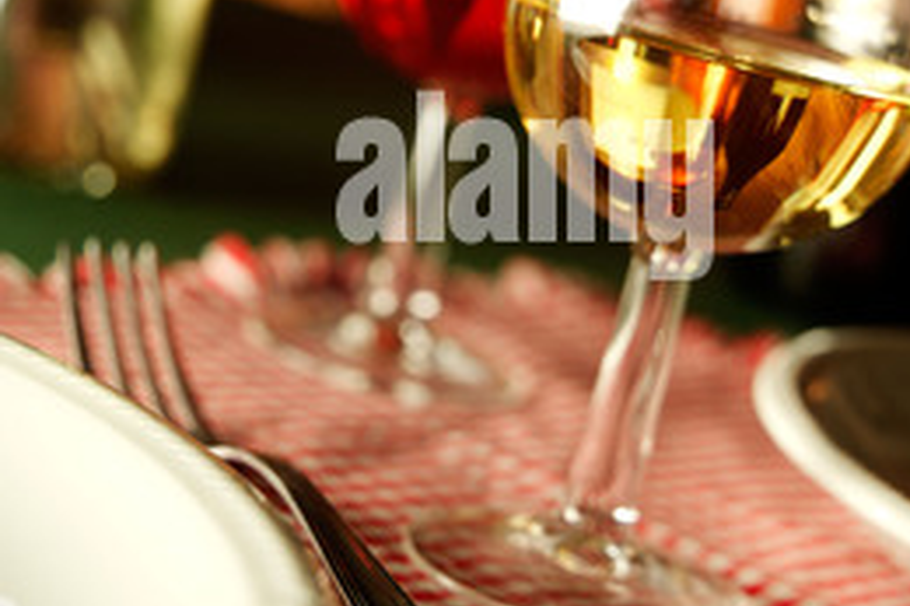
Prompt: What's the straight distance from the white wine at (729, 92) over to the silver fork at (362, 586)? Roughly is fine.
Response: roughly 119 mm

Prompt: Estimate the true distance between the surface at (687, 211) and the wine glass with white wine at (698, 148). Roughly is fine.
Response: roughly 16 mm

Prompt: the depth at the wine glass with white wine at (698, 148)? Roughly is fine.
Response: roughly 552 mm

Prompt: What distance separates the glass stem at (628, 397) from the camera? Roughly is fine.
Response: roughly 583 mm

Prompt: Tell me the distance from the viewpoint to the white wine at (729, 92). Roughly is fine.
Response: roughly 547 mm

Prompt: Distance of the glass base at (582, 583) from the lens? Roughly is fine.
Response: roughly 561 mm

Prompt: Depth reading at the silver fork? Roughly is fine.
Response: roughly 495 mm

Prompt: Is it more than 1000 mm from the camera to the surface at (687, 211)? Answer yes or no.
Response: no

